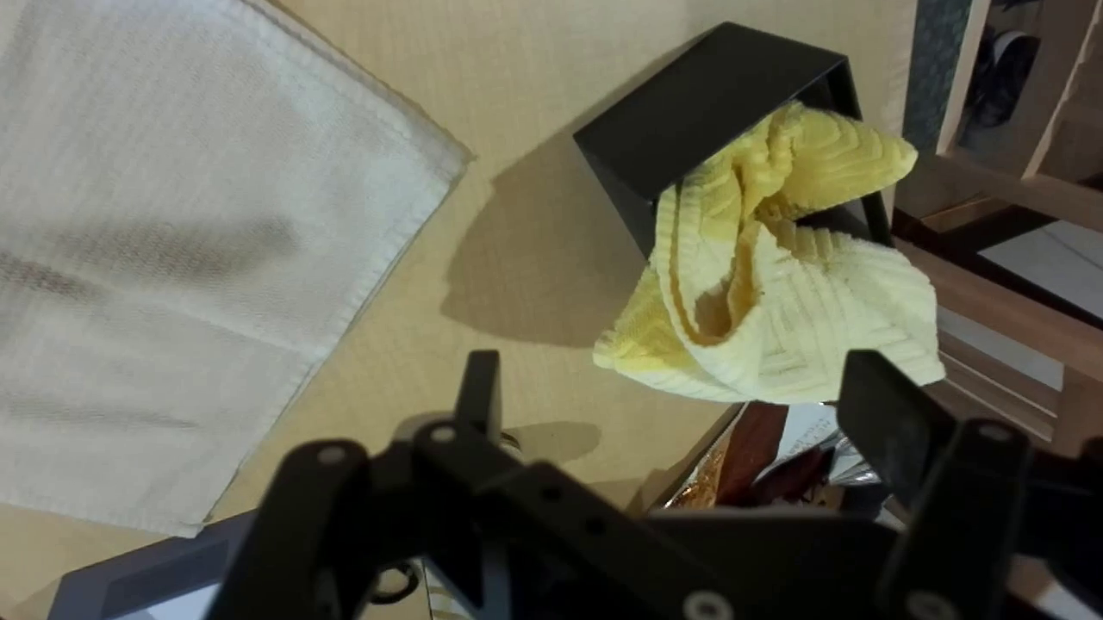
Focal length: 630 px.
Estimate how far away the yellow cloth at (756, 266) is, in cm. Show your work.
Physical size ≈ 13.5 cm
Endpoints: (741, 136), (773, 401)
Size in pixels = √((773 − 741)² + (401 − 136)²) = 267 px
Distance from the camera = focal length × physical size / size in pixels = 630 × 13.5 / 267 = 31.9 cm
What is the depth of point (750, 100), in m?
0.323
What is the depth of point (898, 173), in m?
0.332
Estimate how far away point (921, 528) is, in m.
0.084
